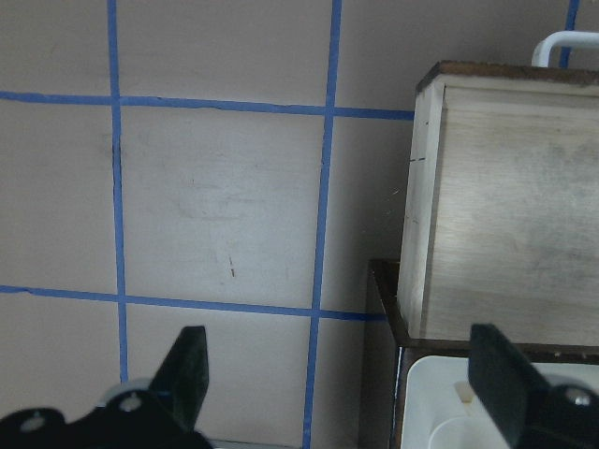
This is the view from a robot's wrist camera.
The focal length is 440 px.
Estimate depth: pixel <227, 315>.
=> 0.536 m.
What's the distance to pixel <351, 202> from the camera position?
=> 0.499 m.
Say the depth of pixel <529, 224>.
=> 0.370 m.
Looking at this photo, is pixel <436, 392> farther from the camera than pixel <203, 353>?
=> Yes.
In three-dimensional space, how far apart are pixel <351, 202> and pixel <529, 224>?
=> 0.190 m.
What's the z-distance of pixel <535, 339> from the camera?
=> 0.380 m.
For this image, determine the depth of pixel <258, 152>.
=> 0.493 m.
How far is pixel <436, 392> away from pixel <258, 152>?
=> 0.320 m.
